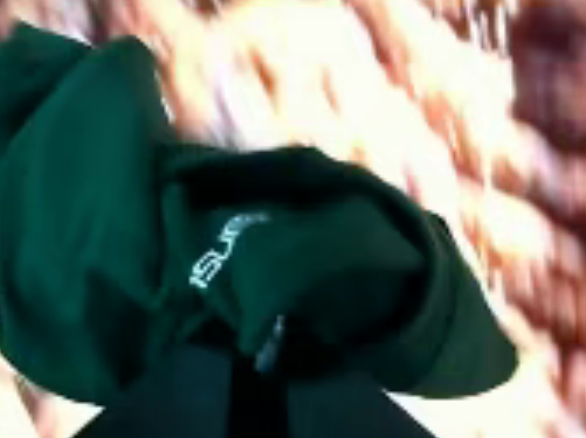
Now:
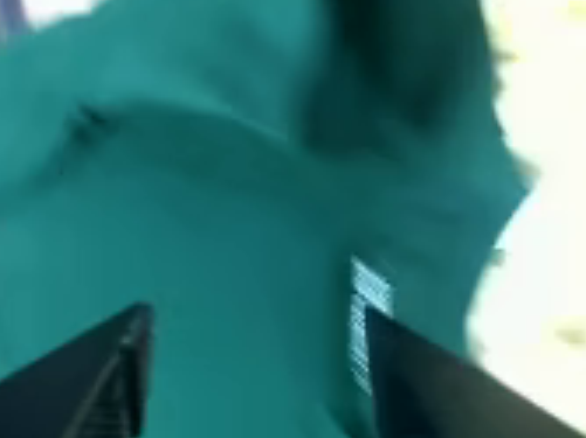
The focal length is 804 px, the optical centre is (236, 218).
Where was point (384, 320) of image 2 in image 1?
on the gripper
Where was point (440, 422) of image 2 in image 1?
on the gripper
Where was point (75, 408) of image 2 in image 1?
on the gripper
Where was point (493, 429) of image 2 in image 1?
on the gripper
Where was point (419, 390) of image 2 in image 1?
on the gripper
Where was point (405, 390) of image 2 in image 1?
on the gripper
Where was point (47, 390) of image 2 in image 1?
on the gripper
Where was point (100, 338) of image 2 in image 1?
on the gripper
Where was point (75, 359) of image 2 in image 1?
on the gripper
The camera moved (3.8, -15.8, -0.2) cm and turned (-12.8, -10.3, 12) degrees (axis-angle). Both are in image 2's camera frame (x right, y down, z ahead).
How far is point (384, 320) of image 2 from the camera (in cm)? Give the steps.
Match in image 1: it moves with the camera, so can't triangulate
Estimated depth ≈ 18.4 cm
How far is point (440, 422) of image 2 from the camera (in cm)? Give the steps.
Match in image 1: it moves with the camera, so can't triangulate
Estimated depth ≈ 14.2 cm
